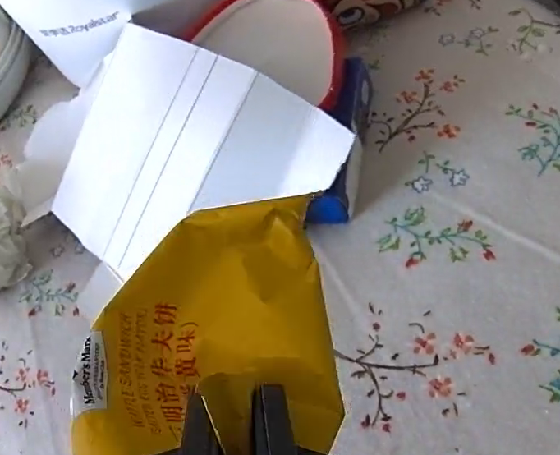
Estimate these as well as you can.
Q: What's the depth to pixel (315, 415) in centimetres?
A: That's 10.5 centimeters.
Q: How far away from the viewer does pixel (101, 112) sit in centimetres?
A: It's roughly 30.9 centimeters from the lens.
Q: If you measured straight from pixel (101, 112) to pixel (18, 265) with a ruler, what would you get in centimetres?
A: It's about 10.8 centimeters.
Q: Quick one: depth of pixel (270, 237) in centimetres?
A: Roughly 12.2 centimeters.
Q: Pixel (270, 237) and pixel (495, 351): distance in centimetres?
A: I'd say 13.8 centimeters.
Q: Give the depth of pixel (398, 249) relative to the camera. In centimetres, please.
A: Pixel (398, 249) sits about 26.3 centimeters away.
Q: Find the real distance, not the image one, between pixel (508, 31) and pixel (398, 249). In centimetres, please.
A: 14.5 centimeters or so.
